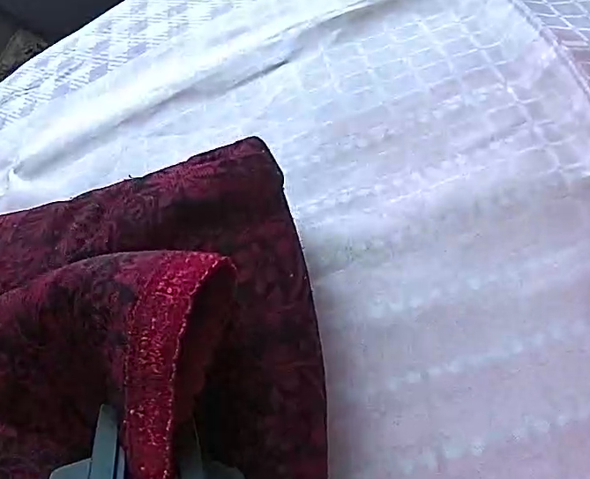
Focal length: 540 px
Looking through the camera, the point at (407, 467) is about one hundred thirteen millimetres away.
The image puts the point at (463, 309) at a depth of one hundred thirty millimetres.
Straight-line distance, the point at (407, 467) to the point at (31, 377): ninety millimetres.
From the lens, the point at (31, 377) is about one hundred fifteen millimetres away.
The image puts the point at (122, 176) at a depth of two hundred ten millimetres.
